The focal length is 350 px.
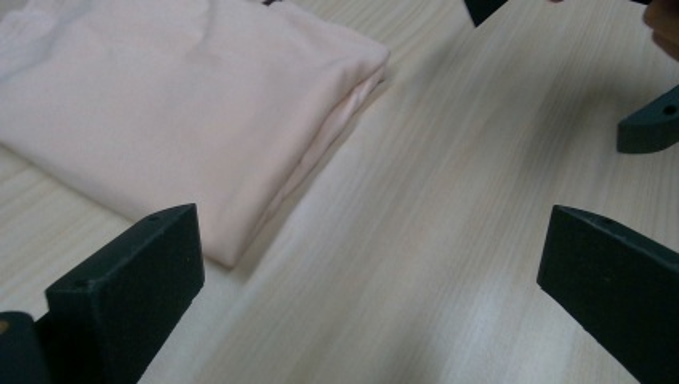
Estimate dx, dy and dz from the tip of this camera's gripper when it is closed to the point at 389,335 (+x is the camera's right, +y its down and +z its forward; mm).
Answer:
(11, 51, 28)

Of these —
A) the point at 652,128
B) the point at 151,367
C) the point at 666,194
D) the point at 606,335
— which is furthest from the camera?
the point at 666,194

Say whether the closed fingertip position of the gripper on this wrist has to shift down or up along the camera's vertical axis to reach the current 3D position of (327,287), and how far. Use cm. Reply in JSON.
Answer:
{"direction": "down", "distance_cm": 3.4}

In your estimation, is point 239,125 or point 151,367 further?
point 239,125

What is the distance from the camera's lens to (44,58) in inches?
9.15

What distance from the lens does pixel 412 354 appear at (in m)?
0.137

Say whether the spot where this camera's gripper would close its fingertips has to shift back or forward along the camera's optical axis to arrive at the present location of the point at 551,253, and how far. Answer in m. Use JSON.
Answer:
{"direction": "back", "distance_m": 0.037}

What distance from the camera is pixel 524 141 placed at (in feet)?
0.661

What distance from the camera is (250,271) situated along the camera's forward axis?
15.4 centimetres

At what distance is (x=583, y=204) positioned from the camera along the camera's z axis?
0.587ft

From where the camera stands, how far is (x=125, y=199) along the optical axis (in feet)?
0.566

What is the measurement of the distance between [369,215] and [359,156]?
3.8cm

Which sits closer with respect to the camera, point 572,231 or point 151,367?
point 572,231

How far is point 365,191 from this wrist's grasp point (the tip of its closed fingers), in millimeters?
66

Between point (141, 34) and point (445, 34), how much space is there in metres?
0.223

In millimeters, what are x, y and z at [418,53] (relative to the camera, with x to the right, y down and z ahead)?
(56, -98, 246)

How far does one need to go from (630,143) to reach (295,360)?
0.142 meters

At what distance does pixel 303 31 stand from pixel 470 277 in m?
0.206

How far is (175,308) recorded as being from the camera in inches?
2.94

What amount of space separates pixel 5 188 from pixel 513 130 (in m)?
0.277

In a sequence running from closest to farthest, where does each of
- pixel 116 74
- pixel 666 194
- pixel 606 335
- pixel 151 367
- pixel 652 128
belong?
pixel 606 335 < pixel 652 128 < pixel 151 367 < pixel 666 194 < pixel 116 74

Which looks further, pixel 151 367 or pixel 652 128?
pixel 151 367

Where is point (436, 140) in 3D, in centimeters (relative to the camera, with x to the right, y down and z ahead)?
(5.6, -3.0, 20.0)

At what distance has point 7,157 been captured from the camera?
186 mm

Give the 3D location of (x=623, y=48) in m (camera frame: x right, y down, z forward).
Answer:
(0.209, -0.106, 0.254)

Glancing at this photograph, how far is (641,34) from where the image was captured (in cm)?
26.4

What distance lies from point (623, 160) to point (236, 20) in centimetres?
27.4
